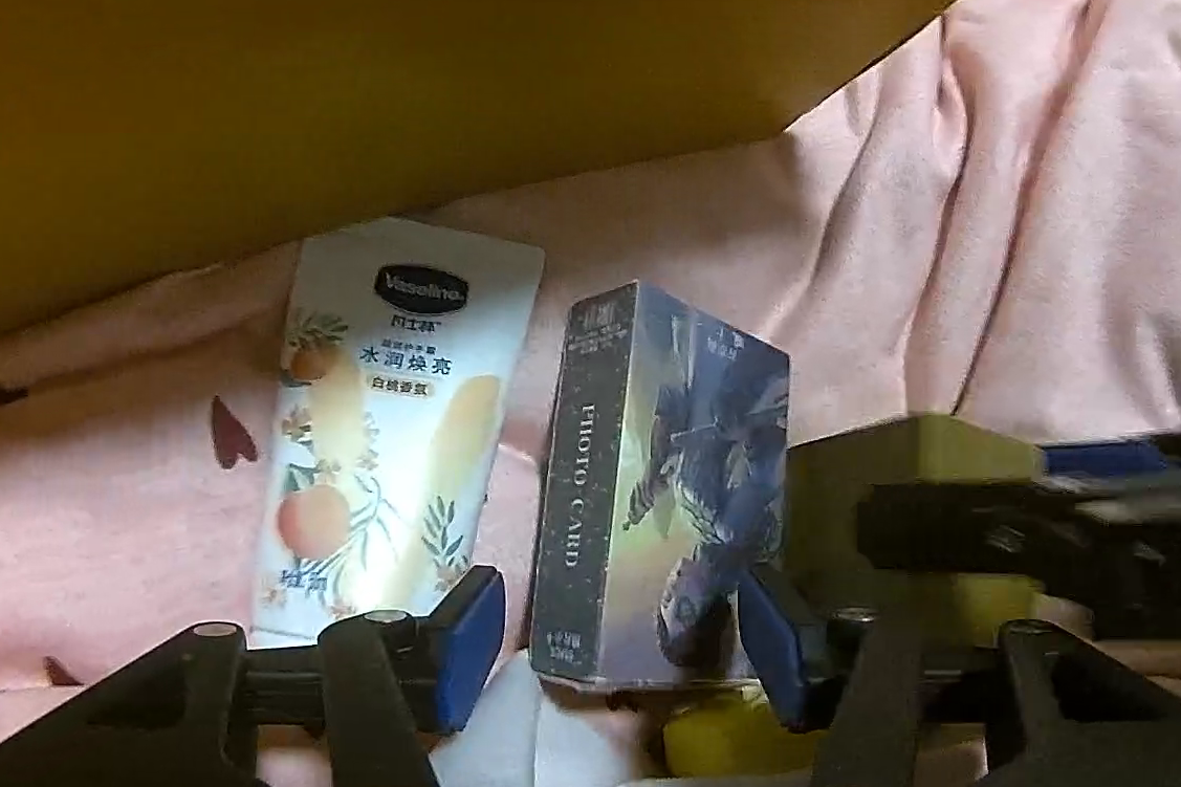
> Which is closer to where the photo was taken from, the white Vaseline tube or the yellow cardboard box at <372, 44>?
yellow cardboard box
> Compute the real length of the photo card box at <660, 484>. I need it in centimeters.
8.4
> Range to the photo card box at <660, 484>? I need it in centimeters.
16.0
